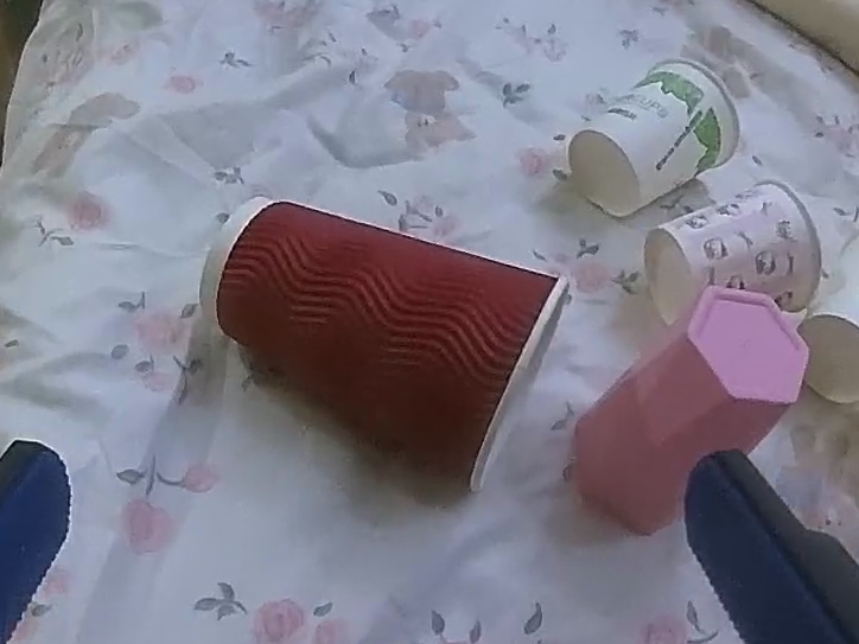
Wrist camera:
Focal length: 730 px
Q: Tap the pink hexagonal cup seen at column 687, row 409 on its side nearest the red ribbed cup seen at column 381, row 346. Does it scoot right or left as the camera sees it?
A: Right.
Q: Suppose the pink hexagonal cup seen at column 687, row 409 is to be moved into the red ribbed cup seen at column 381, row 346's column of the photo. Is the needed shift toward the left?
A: Yes.
